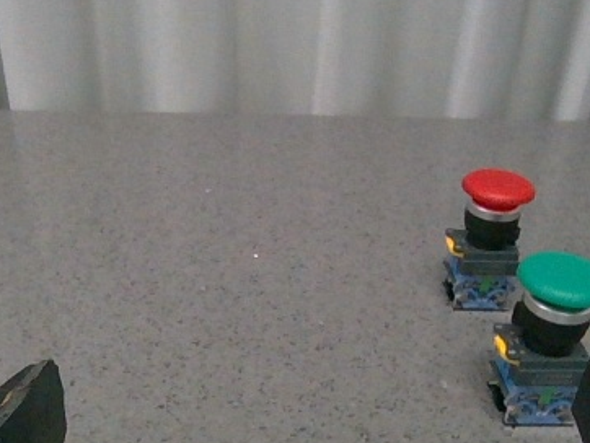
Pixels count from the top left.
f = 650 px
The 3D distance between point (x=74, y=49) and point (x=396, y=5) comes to 324 millimetres.
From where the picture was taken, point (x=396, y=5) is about 652 millimetres away.
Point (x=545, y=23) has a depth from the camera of 671 millimetres.
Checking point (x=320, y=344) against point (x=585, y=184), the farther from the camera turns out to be point (x=585, y=184).
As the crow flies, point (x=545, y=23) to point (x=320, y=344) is 479 millimetres.
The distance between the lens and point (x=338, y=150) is 604 millimetres.
